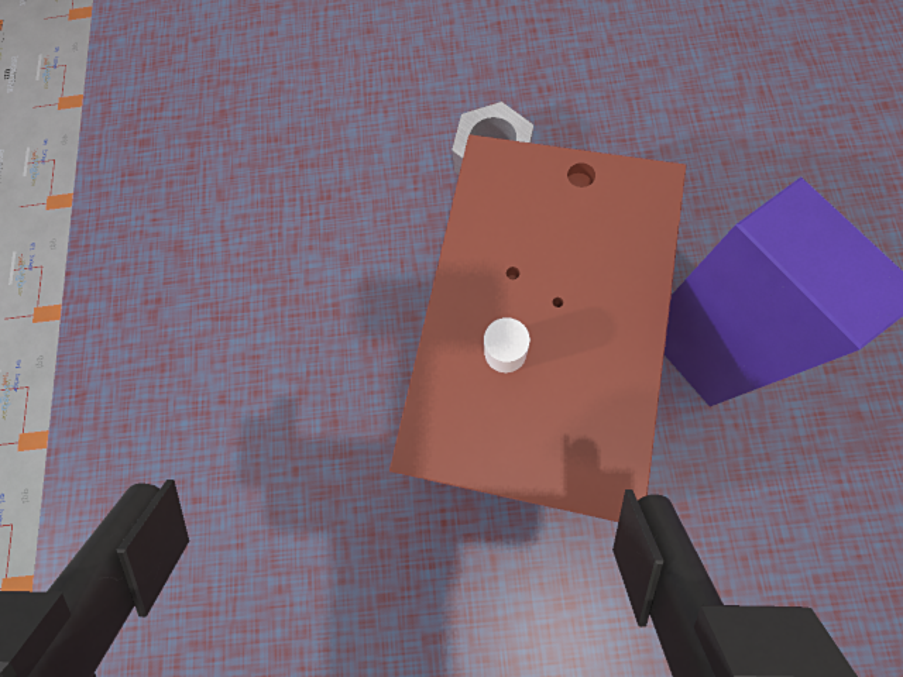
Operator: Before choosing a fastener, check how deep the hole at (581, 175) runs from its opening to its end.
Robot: 0.7 cm
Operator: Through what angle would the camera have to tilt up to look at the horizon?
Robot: 74°
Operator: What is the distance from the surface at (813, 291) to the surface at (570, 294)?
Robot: 7.6 cm
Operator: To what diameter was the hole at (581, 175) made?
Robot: 1.1 cm
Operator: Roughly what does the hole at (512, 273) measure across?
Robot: 0.5 cm
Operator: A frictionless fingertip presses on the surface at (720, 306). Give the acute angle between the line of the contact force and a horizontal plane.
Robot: 0°
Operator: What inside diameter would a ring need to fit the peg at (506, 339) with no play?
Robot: 1.5 cm
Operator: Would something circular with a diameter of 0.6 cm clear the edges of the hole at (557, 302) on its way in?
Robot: no
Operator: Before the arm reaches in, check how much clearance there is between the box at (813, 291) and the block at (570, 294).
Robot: 0.5 cm
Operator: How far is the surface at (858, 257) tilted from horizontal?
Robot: 0°
